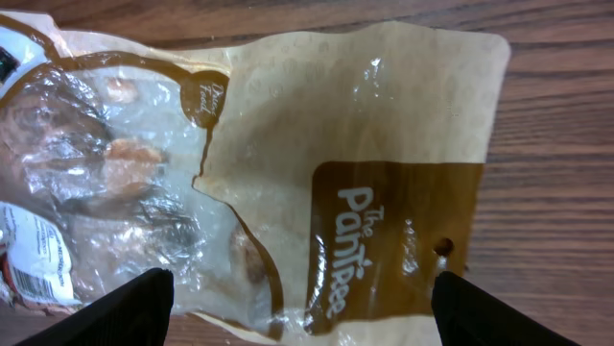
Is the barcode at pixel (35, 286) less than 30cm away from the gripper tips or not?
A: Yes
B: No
A
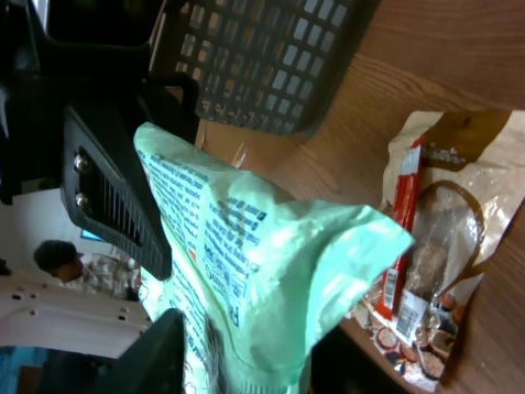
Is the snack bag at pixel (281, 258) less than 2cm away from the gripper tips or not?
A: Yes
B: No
B
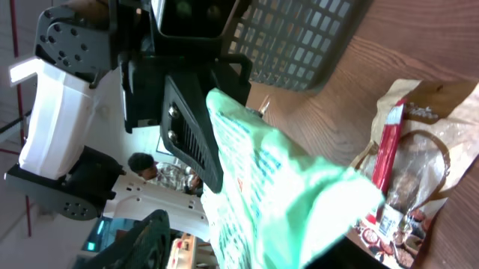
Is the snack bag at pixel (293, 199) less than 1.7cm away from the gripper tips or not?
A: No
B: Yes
A
